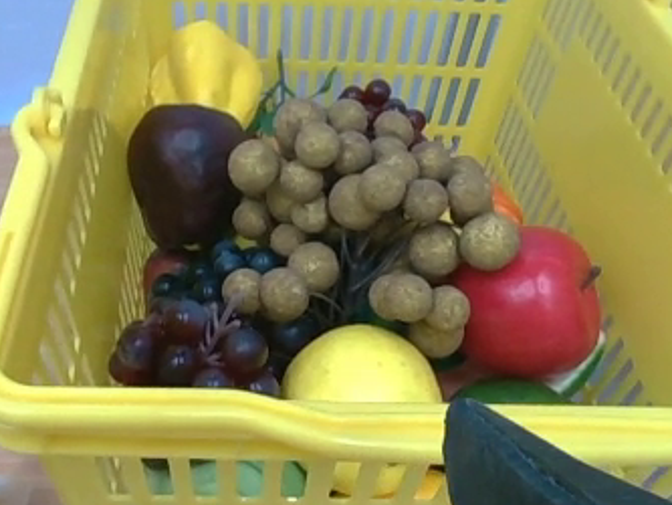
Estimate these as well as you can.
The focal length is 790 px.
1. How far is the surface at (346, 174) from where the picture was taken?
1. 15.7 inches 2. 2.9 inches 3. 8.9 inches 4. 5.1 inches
1
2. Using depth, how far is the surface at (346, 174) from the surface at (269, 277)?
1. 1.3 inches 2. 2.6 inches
2
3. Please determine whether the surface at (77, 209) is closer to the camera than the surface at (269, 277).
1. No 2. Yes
2
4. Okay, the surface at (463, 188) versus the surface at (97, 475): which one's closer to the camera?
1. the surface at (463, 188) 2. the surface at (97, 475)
2
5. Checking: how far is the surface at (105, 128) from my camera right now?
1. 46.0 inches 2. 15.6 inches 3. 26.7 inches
2
